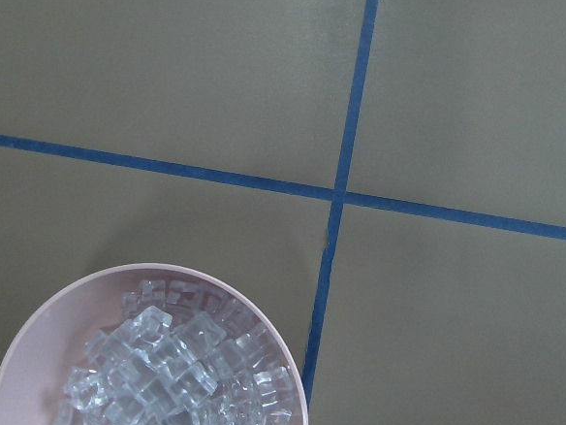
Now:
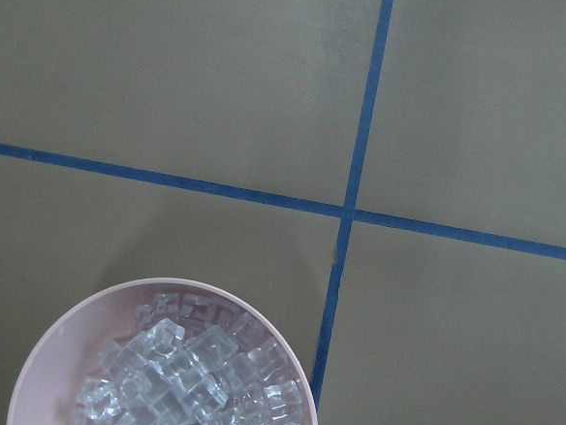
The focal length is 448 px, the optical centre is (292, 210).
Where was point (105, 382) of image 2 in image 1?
[92, 372]
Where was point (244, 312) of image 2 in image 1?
[232, 298]
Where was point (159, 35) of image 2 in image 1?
[142, 16]
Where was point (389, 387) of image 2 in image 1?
[383, 372]
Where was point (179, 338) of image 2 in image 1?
[166, 325]
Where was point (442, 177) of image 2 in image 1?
[435, 157]
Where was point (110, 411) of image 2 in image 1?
[98, 401]
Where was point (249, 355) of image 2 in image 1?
[238, 341]
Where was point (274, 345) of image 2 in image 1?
[264, 331]
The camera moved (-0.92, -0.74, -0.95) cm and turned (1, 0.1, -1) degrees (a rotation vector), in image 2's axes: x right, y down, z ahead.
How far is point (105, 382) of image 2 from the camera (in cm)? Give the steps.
Same point in image 1: (92, 372)
Lens distortion: small
With the camera's turn undone = (92, 372) rotated by (-1, -0.1, 1) degrees = (87, 377)
Disparity in x = 87 - 105 = -18 px
Pixels from centre = 87 - 292 = -205 px
Depth = (focal length * move right - pixels from centre * move ahead) / disparity = (448 * (-0.92) - (-205) * (-0.95)) / (-18) = (-412.16 - 194.75) / (-18) = -606.91 / (-18) = 33.7 cm
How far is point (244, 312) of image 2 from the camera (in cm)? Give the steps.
Same point in image 1: (232, 298)
Lens distortion: small
With the camera's turn undone = (232, 298) rotated by (-1, -0.1, 1) degrees = (229, 305)
Disparity in x = 229 - 244 = -15 px
Pixels from centre = 229 - 292 = -63 px
Depth = (focal length * move right - pixels from centre * move ahead) / disparity = (448 * (-0.92) - (-63) * (-0.95)) / (-15) = (-412.16 - 59.85) / (-15) = -472.01 / (-15) = 31.5 cm
